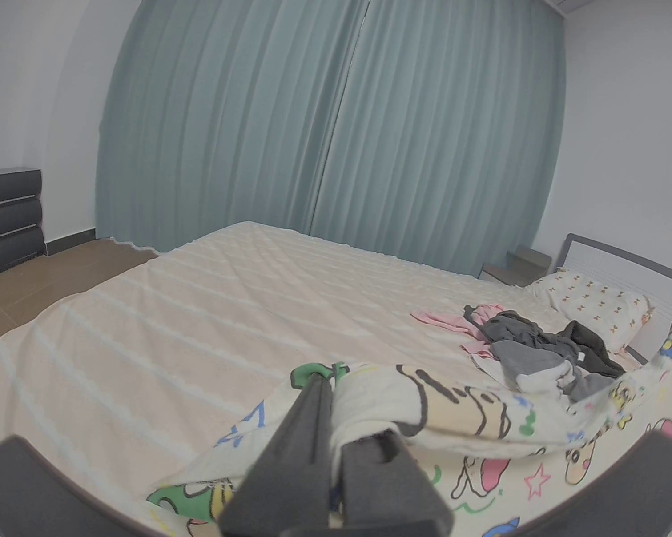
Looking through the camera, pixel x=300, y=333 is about 415 mm away.
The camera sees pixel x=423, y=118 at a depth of 1149 mm.
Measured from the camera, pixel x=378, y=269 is 899 mm away.
